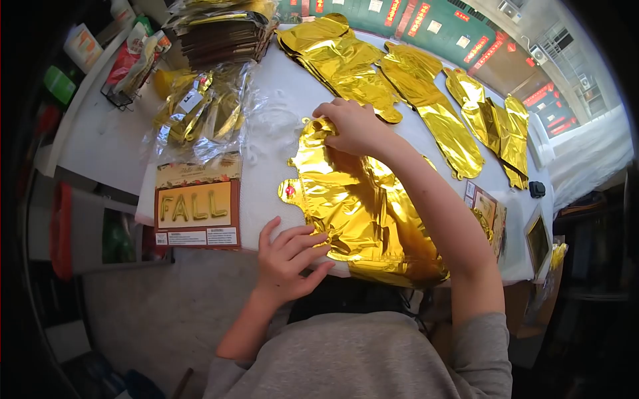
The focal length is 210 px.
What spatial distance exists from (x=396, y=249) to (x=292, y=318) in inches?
10.82

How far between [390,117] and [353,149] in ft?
0.508

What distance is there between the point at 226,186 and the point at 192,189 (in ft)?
0.240

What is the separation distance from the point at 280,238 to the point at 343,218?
0.109m

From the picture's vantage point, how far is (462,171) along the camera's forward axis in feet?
1.205

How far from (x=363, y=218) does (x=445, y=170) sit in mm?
208

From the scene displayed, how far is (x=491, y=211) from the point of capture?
0.366m

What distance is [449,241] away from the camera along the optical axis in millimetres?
233

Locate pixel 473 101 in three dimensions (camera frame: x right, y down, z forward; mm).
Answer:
(395, -296, 384)

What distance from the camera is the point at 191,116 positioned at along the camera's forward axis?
292 millimetres

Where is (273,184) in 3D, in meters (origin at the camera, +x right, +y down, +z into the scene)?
(-0.088, -0.045, 0.331)

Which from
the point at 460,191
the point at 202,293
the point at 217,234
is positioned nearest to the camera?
the point at 217,234

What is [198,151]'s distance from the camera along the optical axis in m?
0.280

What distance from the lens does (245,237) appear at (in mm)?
315

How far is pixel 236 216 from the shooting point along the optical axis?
0.317 meters

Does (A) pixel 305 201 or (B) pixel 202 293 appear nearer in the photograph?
(A) pixel 305 201

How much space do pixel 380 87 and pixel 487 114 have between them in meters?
0.306

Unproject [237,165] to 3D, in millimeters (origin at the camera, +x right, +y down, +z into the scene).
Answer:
(-154, -80, 325)

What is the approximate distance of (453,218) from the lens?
22.2cm

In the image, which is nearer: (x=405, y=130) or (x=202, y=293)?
(x=405, y=130)

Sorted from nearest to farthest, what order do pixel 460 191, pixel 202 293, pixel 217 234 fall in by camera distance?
1. pixel 217 234
2. pixel 460 191
3. pixel 202 293

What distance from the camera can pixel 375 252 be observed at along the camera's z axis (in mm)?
334
